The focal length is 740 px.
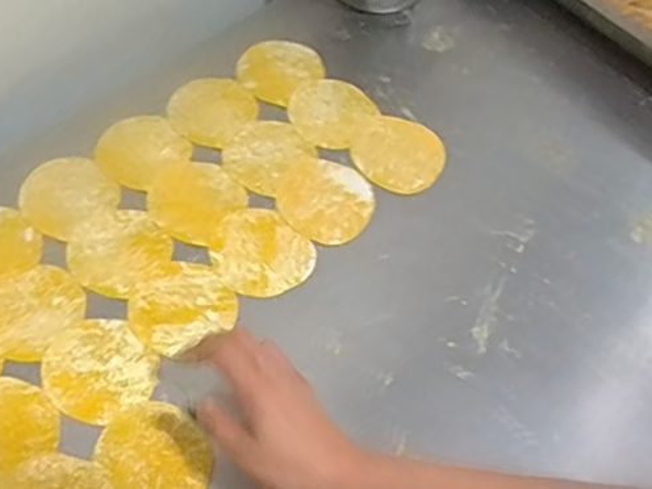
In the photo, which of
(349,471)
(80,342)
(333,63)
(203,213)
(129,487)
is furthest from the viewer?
(333,63)

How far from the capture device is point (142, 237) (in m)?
0.625

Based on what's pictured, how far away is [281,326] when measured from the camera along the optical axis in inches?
23.15

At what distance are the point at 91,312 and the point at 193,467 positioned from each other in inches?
5.95

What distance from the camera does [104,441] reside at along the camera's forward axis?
0.539 meters

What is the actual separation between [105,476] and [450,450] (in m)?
0.247

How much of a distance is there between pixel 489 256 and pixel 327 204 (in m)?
0.146

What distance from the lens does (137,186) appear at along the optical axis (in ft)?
2.128

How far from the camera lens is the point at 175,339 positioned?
581 mm

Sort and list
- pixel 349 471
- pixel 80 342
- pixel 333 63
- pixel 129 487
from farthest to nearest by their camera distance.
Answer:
pixel 333 63 → pixel 80 342 → pixel 129 487 → pixel 349 471

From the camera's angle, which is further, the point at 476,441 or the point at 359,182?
the point at 359,182

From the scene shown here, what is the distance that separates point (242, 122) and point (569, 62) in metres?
0.335

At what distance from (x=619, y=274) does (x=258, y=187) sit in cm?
31.8

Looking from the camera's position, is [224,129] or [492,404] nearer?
[492,404]

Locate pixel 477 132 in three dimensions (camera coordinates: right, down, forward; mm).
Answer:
(141, -104, 685)

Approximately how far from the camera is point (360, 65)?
0.735 meters

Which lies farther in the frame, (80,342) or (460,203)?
(460,203)

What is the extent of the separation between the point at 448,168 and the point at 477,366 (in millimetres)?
186

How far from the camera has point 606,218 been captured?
25.49 inches

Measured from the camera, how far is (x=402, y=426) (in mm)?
551

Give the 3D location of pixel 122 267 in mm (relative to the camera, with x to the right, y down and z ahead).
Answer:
(-165, 19, 610)

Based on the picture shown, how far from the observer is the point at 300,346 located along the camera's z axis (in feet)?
1.909

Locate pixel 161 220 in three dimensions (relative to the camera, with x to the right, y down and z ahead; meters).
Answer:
(-0.139, -0.021, 0.633)
